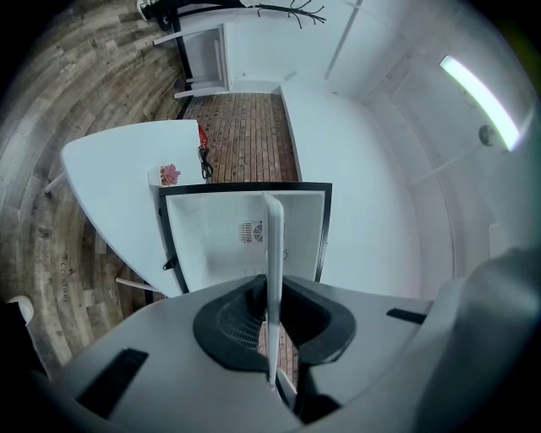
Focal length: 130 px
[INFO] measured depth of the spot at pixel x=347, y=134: 1244 millimetres.
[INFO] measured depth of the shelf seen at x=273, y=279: 84 millimetres.
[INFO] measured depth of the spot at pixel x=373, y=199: 1062 millimetres.
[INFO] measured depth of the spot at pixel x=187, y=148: 424 millimetres.
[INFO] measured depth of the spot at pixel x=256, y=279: 96 millimetres.
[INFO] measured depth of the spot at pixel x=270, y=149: 1208 millimetres.
